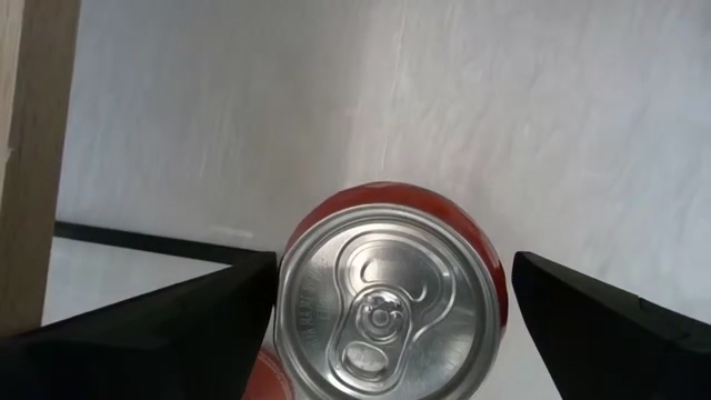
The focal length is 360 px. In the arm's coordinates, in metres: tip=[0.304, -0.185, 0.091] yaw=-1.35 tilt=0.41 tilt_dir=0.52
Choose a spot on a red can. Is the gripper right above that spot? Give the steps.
Red can: at (389, 300)
Where the gripper would land: (392, 266)
Error right in the image ≈ 0.001 m
Error up in the image ≈ -0.006 m
Image right, in the arm's axes = (cos(yaw), sin(yaw)) = (cos(-1.35), sin(-1.35)) = (0.219, -0.976)
Image up, in the arm's axes = (-sin(yaw), cos(yaw)) = (0.976, 0.219)
Move = error right · image right + error up · image up = 0.001 · (0.219, -0.976) + (-0.006) · (0.976, 0.219) = (-0.006, -0.002) m
Goal = tip + move = (0.304, -0.185) + (-0.006, -0.002) = (0.298, -0.187) m
Length of the move = √((-0.006)² + (-0.002)²) = 0.006 m
Lined up (within 0.02 m)? 0.006 < 0.02, so yes
